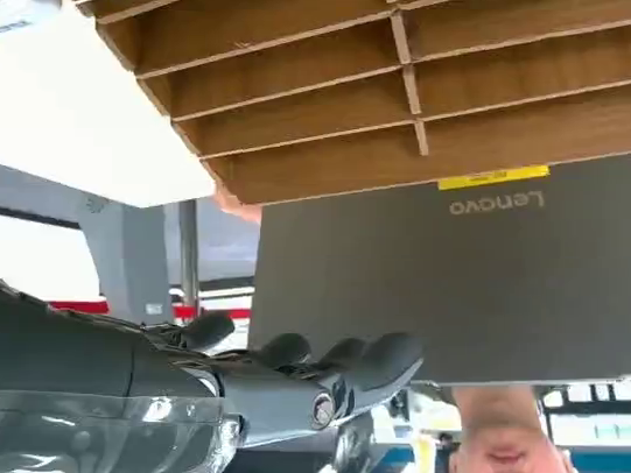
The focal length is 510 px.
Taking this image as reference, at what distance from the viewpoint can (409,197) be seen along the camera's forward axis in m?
0.35

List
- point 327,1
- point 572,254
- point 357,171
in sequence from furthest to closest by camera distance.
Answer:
point 572,254, point 357,171, point 327,1

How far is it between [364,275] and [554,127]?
158 mm

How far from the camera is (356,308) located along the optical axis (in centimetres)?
32.7

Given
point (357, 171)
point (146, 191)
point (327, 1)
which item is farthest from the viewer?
point (146, 191)

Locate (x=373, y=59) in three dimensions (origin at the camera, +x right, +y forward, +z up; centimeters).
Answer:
(2.1, 18.3, 6.4)

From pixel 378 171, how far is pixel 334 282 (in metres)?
0.13

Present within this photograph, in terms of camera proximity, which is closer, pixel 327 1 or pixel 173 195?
pixel 327 1

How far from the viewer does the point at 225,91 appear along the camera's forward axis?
198 mm

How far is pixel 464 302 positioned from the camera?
309 millimetres

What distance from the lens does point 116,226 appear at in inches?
58.53

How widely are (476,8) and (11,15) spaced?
23.5 centimetres

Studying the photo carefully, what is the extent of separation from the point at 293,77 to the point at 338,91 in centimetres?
2.5

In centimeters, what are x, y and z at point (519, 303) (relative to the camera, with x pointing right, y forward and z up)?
(11.8, 29.9, -3.9)

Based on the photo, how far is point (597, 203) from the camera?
1.015 feet

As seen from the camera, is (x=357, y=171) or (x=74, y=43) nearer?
(x=357, y=171)

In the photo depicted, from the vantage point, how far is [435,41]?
0.577 ft

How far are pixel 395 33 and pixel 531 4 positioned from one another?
47 millimetres

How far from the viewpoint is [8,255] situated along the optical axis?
3.27 meters

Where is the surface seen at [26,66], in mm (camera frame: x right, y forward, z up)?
(-203, 339, 119)

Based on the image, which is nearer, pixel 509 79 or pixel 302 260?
pixel 509 79

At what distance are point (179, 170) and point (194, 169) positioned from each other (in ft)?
0.06

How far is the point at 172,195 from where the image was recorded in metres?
0.70
